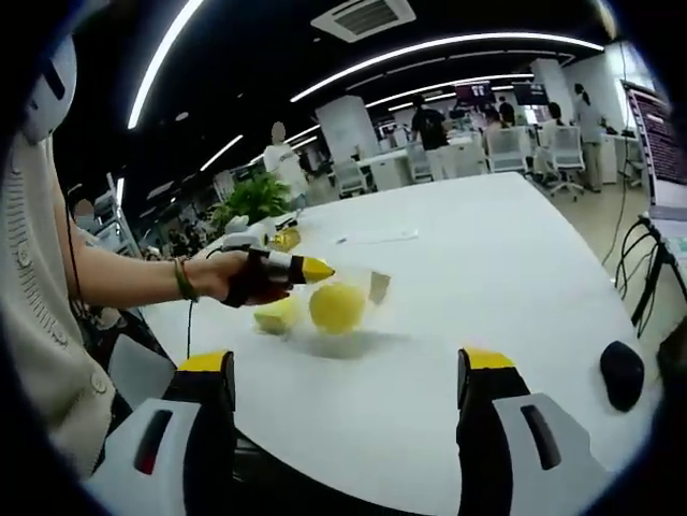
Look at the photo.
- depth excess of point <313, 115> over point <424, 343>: 501.1 cm
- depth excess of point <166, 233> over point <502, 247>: 441.2 cm
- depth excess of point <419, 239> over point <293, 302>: 12.5 cm
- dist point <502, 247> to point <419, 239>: 22.7 cm
